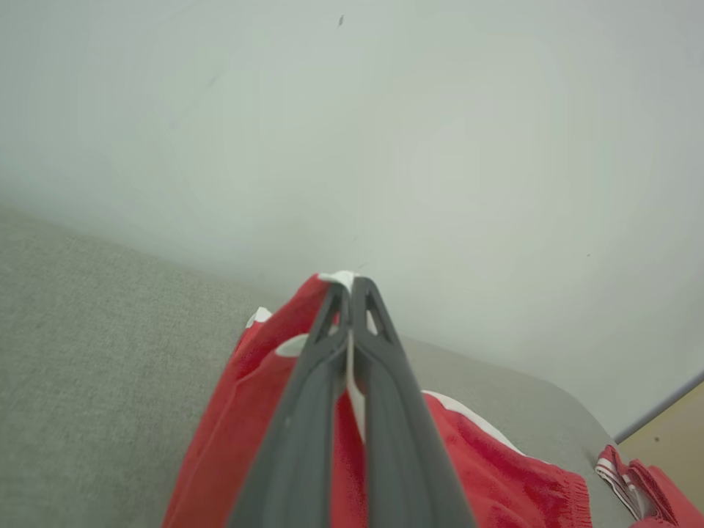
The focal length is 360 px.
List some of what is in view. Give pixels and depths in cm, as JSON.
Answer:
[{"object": "pale wall", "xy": [391, 111], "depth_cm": 42.8}]

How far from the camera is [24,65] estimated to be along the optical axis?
313mm

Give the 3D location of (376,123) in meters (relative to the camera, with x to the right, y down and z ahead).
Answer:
(0.030, -0.168, 0.431)

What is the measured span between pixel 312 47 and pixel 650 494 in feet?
2.017

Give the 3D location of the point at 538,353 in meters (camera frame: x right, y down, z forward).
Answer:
(0.415, 0.200, 0.778)

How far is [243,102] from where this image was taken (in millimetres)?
382

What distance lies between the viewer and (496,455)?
296 mm

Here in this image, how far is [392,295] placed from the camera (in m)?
0.575

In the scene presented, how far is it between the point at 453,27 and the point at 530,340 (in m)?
0.608

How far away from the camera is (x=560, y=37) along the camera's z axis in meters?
0.428

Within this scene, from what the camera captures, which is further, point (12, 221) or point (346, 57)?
point (346, 57)

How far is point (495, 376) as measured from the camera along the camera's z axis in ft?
1.679

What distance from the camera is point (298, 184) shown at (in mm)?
443

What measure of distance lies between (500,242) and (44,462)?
0.592 metres

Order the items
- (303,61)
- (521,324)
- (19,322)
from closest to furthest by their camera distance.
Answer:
1. (19,322)
2. (303,61)
3. (521,324)

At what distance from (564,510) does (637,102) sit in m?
0.536

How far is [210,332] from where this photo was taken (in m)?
0.256

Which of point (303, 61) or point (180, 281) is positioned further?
point (303, 61)
